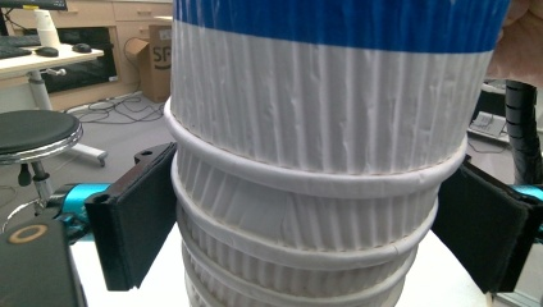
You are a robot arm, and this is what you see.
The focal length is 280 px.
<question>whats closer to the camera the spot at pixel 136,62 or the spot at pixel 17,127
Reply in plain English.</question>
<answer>Looking at the spot at pixel 136,62 and the spot at pixel 17,127, the camera sits closer to the spot at pixel 17,127.</answer>
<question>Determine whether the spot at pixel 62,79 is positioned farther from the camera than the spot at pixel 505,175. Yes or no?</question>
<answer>yes</answer>
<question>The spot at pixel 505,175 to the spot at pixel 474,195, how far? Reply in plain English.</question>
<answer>The distance separating the spot at pixel 505,175 and the spot at pixel 474,195 is roughly 238cm.</answer>
